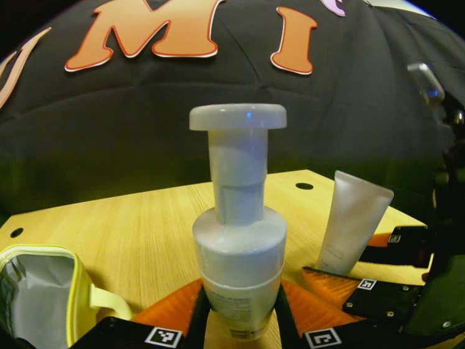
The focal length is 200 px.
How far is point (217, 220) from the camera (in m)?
0.092
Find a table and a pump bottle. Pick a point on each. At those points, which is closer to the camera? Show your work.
Table: pixel (139, 232), depth ≈ 36.6 cm
Pump bottle: pixel (239, 244), depth ≈ 8.1 cm
Compare the depths: 8.1 < 36.6
Closer to the camera: pump bottle
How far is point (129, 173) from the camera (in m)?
0.477
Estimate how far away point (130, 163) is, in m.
0.461
